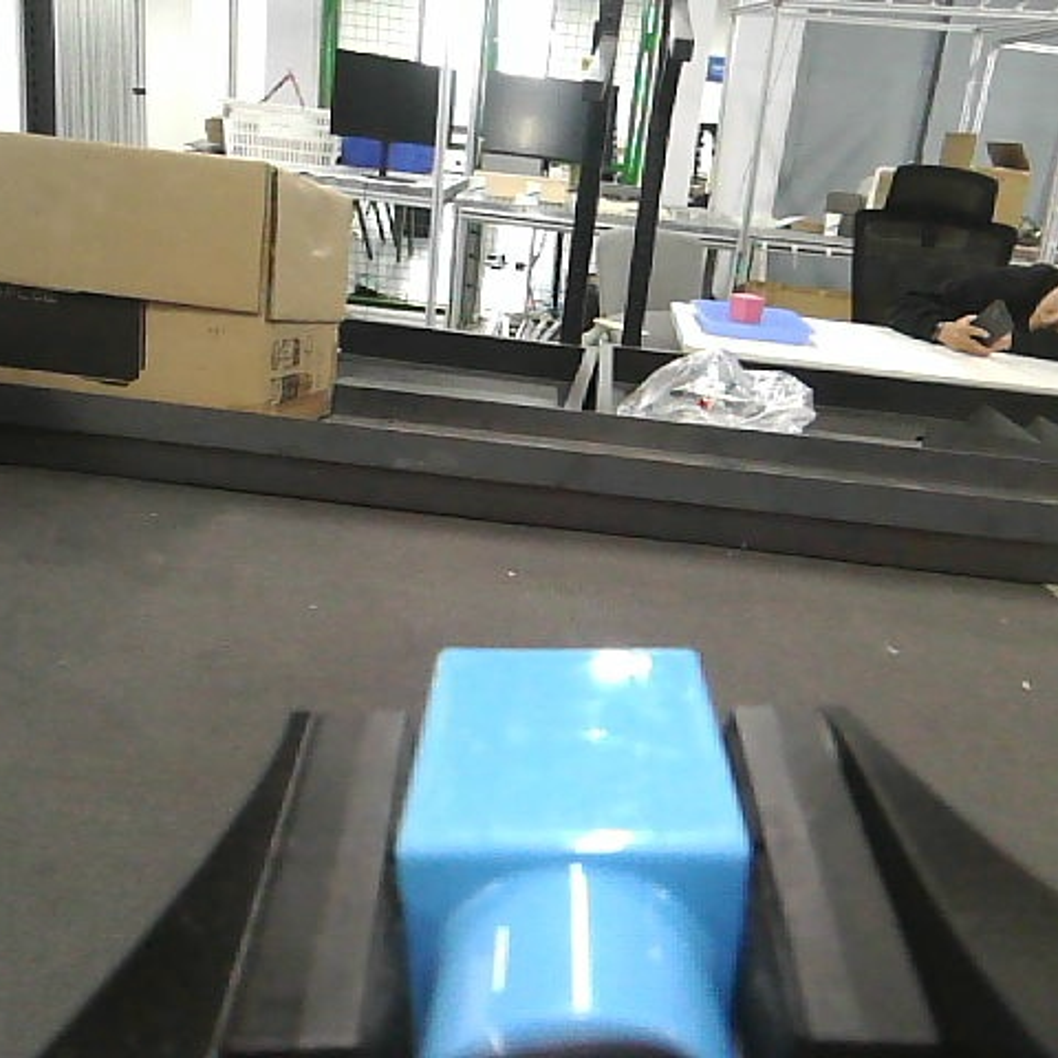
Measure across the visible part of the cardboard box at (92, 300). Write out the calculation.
Real span ≈ 21.4 cm
Edges: (82, 389), (110, 146)
Span in the image = √((110 − 82)² + (389 − 146)²) = 245 px
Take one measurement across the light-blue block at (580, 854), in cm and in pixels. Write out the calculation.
Real span ≈ 2.7 cm
Edges: (397, 854), (748, 854)
Span in the image = 748 − 397 = 351 px
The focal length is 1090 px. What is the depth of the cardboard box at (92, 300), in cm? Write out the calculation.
Depth = focal length × real span ÷ span in the image = 1090 × 21.4 ÷ 245 = 95.2 cm
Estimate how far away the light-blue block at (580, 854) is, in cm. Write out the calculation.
Depth = focal length × real span ÷ span in the image = 1090 × 2.7 ÷ 351 = 8.4 cm
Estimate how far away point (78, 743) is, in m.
0.61
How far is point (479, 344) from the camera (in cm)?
182.1
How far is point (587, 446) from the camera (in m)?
1.19
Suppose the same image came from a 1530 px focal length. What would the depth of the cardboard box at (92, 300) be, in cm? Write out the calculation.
Depth = focal length × real span ÷ span in the image = 1530 × 21.4 ÷ 245 = 133.6 cm
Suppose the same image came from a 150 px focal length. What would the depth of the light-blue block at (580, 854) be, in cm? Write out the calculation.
Depth = focal length × real span ÷ span in the image = 150 × 2.7 ÷ 351 = 1.2 cm
